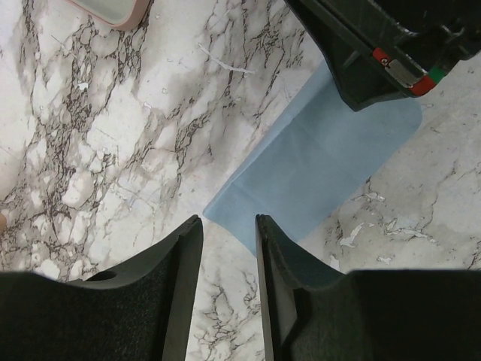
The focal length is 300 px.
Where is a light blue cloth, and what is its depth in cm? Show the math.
Location: (323, 148)
Edges: (271, 127), (352, 192)
Size in the image = √((352 - 271)² + (192 - 127)²) = 104 px
Actual size ≈ 6.7 cm
Depth = focal length × actual size / size in the image = 300 × 6.7 / 104 = 19.3 cm
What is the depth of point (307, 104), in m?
0.184
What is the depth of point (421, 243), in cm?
18.3
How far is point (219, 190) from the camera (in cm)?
21.0
